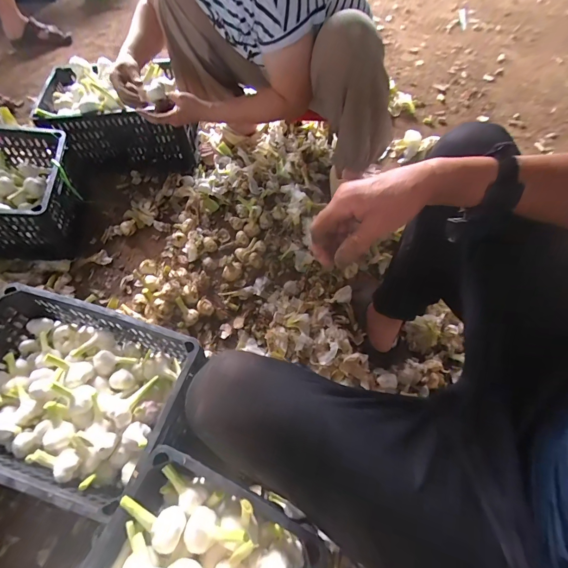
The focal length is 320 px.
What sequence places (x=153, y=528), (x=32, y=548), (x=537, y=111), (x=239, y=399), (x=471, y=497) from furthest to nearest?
(x=537, y=111) → (x=32, y=548) → (x=153, y=528) → (x=471, y=497) → (x=239, y=399)

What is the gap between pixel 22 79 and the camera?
1.377 meters

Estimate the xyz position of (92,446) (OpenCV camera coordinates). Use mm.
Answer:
(-339, 288, 568)

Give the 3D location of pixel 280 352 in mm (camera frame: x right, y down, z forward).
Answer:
(-9, 161, 754)

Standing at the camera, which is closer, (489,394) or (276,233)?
(489,394)

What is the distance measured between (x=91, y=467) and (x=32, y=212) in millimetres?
596

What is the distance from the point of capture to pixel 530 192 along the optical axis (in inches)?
13.66

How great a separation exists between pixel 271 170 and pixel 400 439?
92.9cm

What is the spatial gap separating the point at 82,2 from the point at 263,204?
1832 mm

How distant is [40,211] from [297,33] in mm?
711

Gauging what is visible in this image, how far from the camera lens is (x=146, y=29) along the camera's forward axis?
76.6 cm

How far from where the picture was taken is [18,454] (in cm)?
58.2

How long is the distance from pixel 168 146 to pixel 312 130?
518mm

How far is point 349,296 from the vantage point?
0.839 meters

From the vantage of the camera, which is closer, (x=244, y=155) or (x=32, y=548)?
(x=32, y=548)

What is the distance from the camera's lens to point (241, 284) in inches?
35.86

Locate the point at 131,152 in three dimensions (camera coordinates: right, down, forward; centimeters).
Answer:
(-49.8, -43.0, 105.2)

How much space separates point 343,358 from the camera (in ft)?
2.459

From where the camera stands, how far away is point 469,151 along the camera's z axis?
49.1 centimetres

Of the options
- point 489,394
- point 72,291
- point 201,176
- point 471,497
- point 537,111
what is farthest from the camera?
point 537,111

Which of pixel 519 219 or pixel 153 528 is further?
pixel 153 528

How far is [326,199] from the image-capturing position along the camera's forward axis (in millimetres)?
1088

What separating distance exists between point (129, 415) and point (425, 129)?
1.446 m
